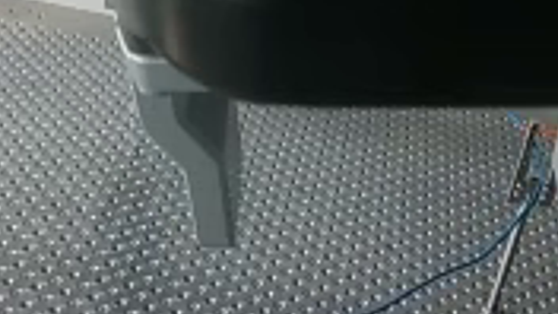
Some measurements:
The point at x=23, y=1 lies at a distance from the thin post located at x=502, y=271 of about 640 mm.
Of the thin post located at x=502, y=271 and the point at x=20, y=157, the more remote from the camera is the point at x=20, y=157.
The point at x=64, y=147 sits 844 mm from the camera.
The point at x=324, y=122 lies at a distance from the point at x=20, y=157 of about 292 mm.
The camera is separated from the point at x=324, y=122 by 947 mm.
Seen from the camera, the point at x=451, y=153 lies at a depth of 929 mm.
